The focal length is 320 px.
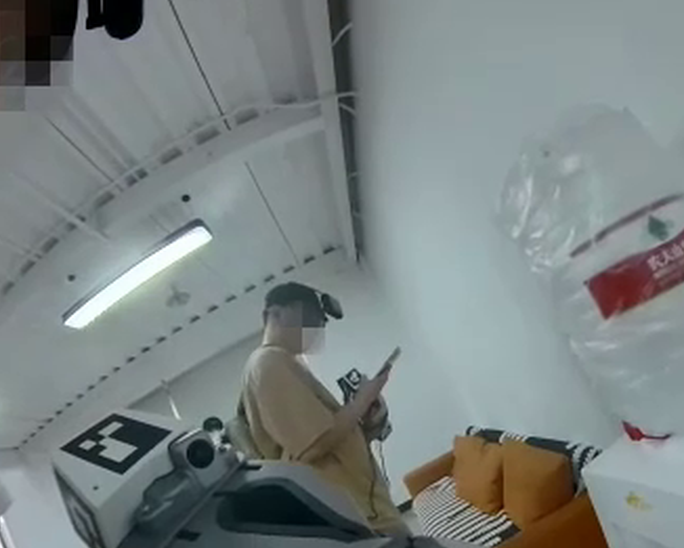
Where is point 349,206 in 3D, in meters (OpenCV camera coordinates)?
(0.056, -0.597, 2.941)

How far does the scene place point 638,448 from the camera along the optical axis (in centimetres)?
29.6

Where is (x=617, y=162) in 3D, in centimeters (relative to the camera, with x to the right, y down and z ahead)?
(32.2, -16.5, 31.2)

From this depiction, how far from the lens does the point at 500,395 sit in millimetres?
1401

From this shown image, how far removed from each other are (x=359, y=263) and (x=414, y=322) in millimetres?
1309

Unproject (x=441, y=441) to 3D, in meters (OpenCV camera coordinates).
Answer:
(0.915, 1.569, 2.590)

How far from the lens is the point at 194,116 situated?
6.067ft

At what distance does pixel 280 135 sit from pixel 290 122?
3.83 inches

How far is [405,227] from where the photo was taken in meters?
2.009

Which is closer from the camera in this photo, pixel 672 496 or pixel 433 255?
pixel 672 496

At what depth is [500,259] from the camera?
1065 mm

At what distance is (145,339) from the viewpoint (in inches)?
140.71

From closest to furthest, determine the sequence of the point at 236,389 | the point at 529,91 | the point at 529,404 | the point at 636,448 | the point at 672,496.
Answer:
the point at 672,496, the point at 636,448, the point at 529,91, the point at 529,404, the point at 236,389

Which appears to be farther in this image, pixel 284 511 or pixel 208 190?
pixel 208 190

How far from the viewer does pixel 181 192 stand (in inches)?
81.20

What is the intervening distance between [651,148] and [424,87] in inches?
40.98

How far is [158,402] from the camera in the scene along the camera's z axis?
3.649m

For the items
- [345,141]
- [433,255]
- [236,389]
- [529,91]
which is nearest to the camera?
[529,91]

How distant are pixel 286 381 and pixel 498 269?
83.7 centimetres

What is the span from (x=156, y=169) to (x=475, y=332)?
213.6 centimetres

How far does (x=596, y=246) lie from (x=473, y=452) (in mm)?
1711

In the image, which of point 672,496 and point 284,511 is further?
point 672,496

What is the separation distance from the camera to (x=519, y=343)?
1.085 metres
